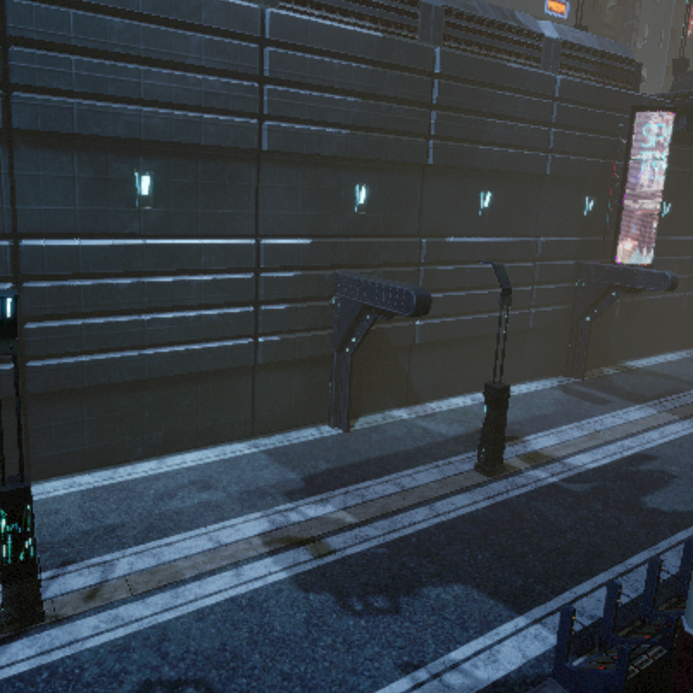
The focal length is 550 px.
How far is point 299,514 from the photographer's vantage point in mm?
12926

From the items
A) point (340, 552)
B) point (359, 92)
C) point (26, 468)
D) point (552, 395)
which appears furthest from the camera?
point (552, 395)

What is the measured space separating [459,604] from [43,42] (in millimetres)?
14018

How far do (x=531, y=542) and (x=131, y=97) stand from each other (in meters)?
13.4

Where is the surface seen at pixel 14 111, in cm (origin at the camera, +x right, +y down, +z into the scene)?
(-713, -506, 1088)

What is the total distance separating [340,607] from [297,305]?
8436 millimetres

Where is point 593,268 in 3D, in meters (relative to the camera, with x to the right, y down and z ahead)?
(9.86, -3.29, 22.95)

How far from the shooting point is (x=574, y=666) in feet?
29.4

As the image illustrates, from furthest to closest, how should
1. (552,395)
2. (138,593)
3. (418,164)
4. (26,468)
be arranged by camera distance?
1. (552,395)
2. (418,164)
3. (26,468)
4. (138,593)

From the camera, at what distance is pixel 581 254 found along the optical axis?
2349 cm

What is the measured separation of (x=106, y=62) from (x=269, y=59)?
421 centimetres

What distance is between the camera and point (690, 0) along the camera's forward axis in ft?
95.1

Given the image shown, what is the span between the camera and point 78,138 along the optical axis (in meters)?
11.9

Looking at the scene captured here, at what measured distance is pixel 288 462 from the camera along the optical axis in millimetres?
15289

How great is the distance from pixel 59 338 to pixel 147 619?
6.64 meters

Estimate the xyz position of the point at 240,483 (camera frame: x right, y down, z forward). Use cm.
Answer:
(-273, 338, 1404)

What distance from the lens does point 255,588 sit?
10.5m

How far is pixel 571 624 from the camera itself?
29.0 feet

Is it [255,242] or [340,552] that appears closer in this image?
[340,552]

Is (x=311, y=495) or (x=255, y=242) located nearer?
(x=311, y=495)

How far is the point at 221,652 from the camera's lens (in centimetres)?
902

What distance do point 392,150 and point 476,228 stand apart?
4.88 m
